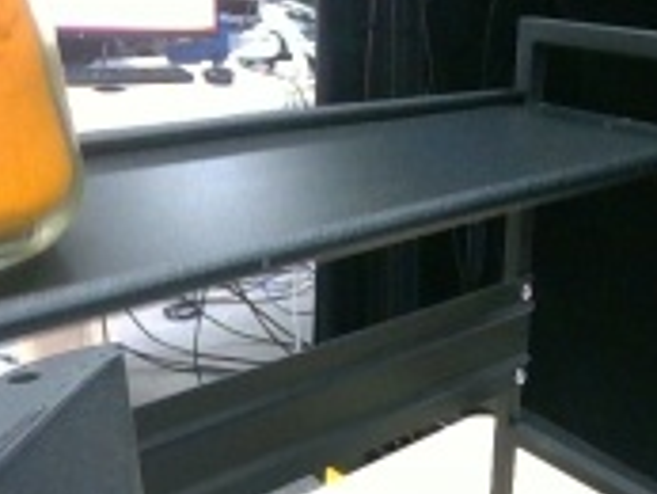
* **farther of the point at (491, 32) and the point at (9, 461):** the point at (491, 32)
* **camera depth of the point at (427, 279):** 1.4m
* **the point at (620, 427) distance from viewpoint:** 1.3m
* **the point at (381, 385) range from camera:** 0.4m
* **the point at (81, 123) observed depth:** 1.6m
